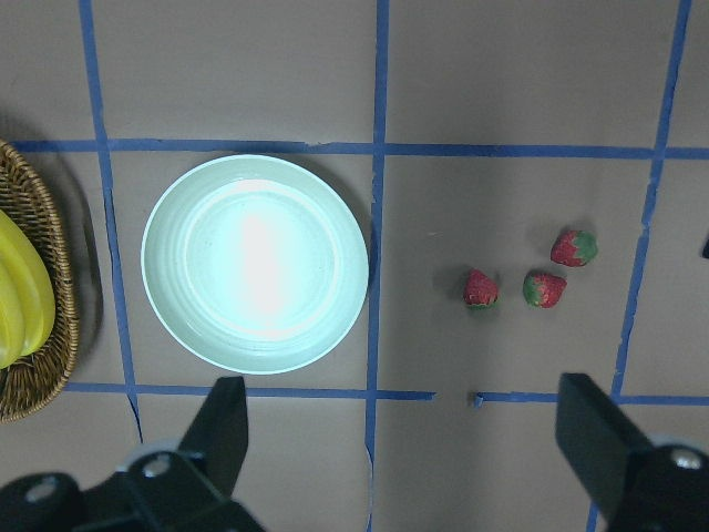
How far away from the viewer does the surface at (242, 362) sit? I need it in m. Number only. 0.476
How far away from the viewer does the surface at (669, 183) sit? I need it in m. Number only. 0.447
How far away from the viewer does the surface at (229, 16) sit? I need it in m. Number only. 0.414
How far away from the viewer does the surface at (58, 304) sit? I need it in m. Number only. 0.455
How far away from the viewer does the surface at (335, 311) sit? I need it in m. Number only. 0.469
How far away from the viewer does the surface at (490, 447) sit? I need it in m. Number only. 0.525
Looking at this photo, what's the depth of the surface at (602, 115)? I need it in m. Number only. 0.432
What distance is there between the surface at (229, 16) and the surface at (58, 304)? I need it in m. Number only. 0.287
